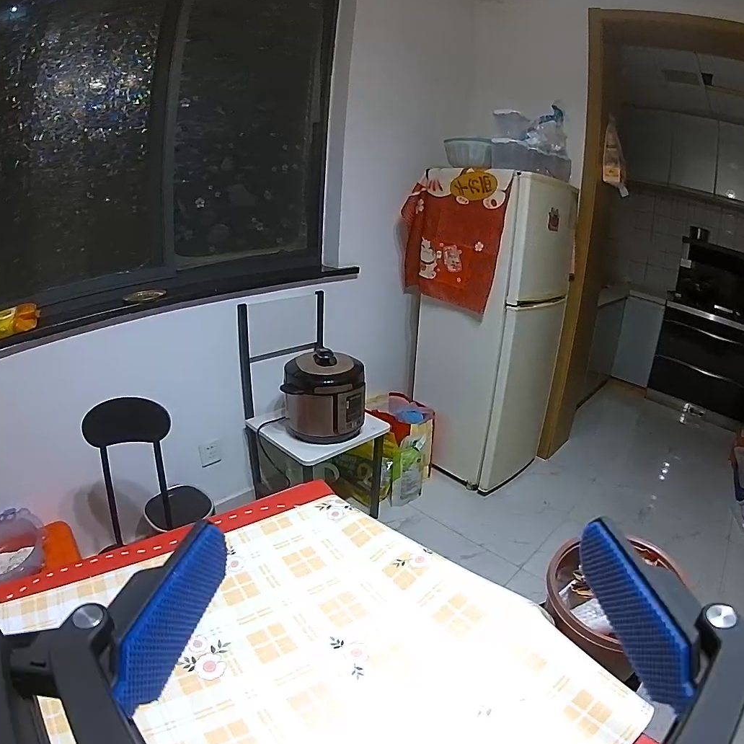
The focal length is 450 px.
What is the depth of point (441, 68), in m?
1.651
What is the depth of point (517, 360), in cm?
171.1
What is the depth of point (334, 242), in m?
1.673
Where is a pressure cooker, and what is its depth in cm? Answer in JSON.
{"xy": [322, 386], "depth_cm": 134.7}
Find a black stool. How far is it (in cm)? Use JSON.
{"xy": [114, 422], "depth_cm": 91.0}
